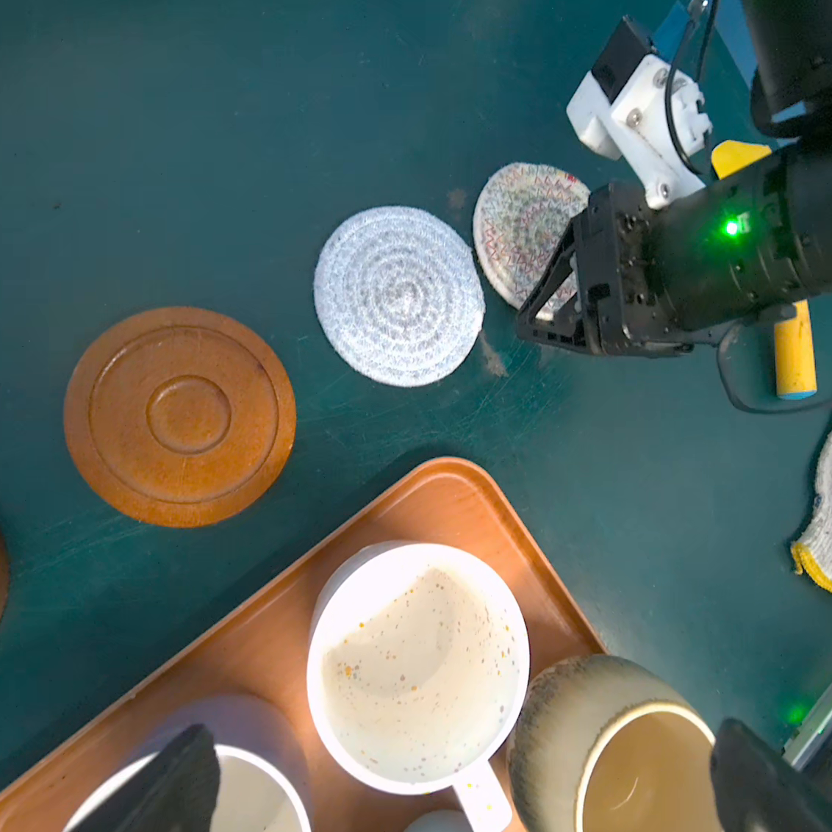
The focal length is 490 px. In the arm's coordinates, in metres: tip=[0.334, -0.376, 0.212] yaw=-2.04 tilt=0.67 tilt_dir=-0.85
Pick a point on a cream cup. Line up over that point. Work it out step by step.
Cream cup: pixel (415, 662)
Going straight down, the gripper lands at: (360, 608)
Offset right in the image ≈ 0.031 m
Offset up in the image ≈ -0.028 m
Image right, in the arm's axes = (cos(yaw), sin(yaw)) = (cos(-2.04), sin(-2.04)) = (-0.452, -0.892)
Image up, in the arm's axes = (-sin(yaw), cos(yaw)) = (0.892, -0.452)
Move = offset right × image right + offset up × image up = 0.031 × (-0.452, -0.892) + (-0.028) × (0.892, -0.452) = (-0.039, -0.015) m
New position = tip + move = (0.334, -0.376) + (-0.039, -0.015) = (0.295, -0.391) m
Length of the move = √((-0.039)² + (-0.015)²) = 0.042 m
Lined up already (within 0.02 m)? 0.042 ≥ 0.02, so no
